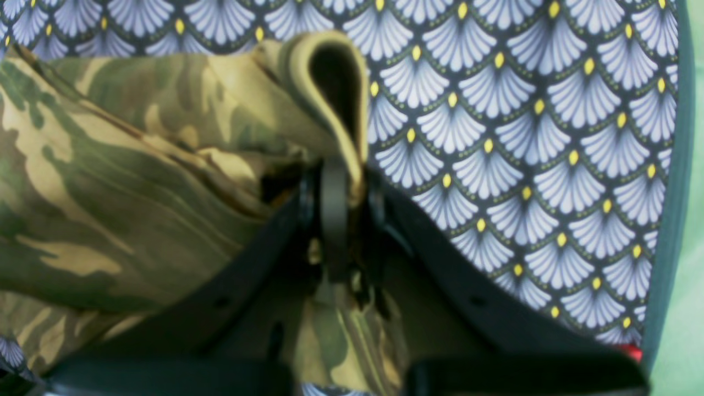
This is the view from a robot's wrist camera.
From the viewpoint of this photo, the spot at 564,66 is 13.7 centimetres away.
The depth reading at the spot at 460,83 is 14.3 centimetres.
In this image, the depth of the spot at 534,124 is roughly 14.2 centimetres.
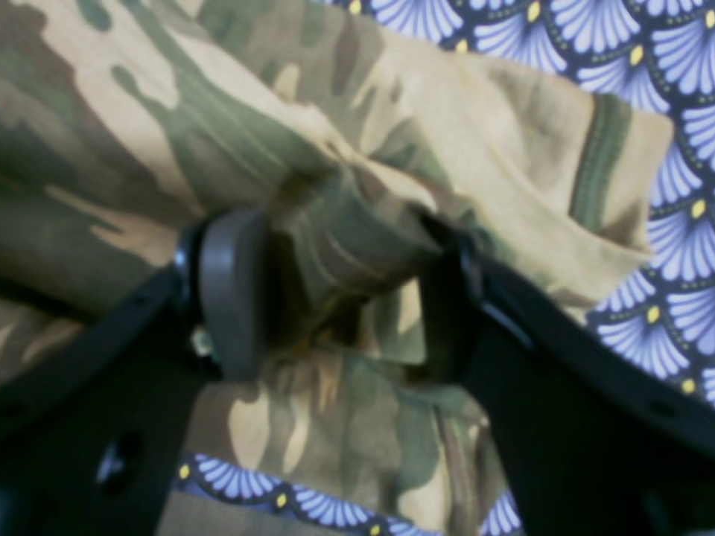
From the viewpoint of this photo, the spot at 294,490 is 15.4 centimetres away.
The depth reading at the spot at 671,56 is 14.1 centimetres.
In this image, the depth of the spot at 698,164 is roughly 14.6 centimetres.
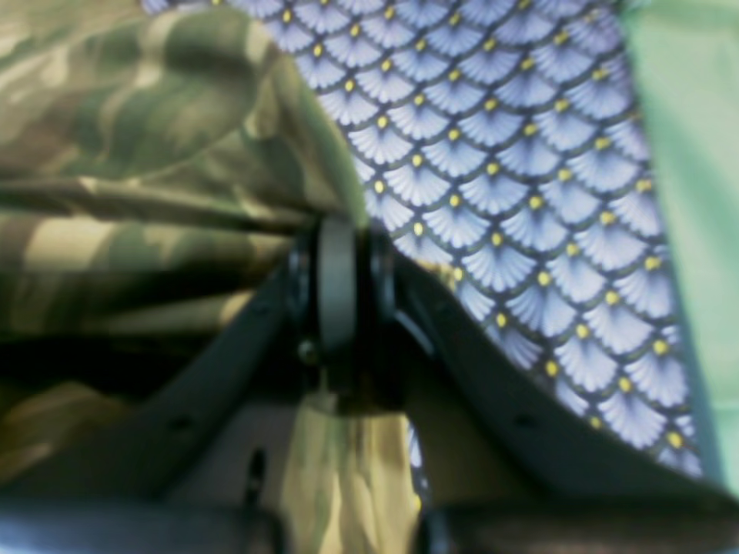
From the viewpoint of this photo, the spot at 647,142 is 23.3 centimetres away.
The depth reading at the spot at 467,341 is 7.5 centimetres.
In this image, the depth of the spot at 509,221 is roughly 20.5 centimetres.
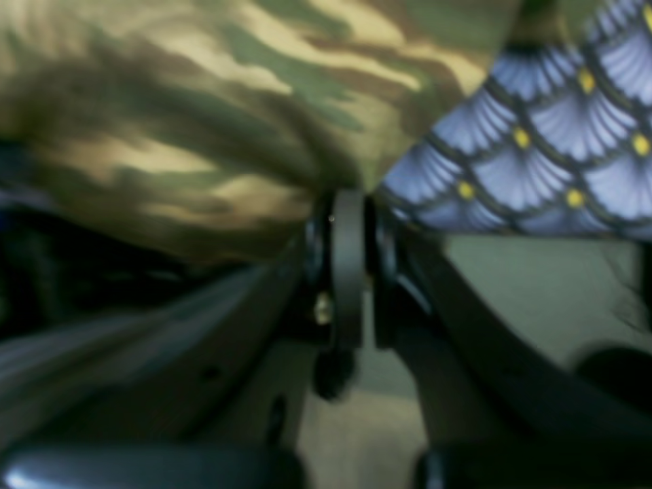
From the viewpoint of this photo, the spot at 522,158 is 12.9 centimetres away.
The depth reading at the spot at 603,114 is 11.9 centimetres.
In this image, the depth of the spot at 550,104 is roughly 12.4 centimetres.
